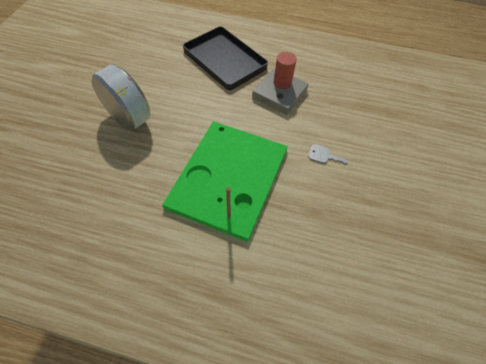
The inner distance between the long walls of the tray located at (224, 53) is 8.4 cm.
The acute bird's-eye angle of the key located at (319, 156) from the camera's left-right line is 20 deg.
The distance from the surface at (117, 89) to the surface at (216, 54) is 21.9 cm.
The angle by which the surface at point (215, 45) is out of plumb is 90 deg.
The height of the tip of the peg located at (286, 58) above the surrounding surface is 4.6 cm.
